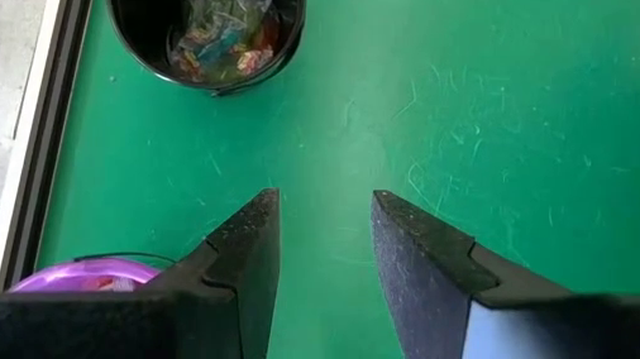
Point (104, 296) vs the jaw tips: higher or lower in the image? Lower
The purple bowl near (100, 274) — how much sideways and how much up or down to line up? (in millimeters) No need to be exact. left: 129, then down: 112
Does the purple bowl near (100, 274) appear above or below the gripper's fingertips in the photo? Below
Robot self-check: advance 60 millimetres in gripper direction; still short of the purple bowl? Yep
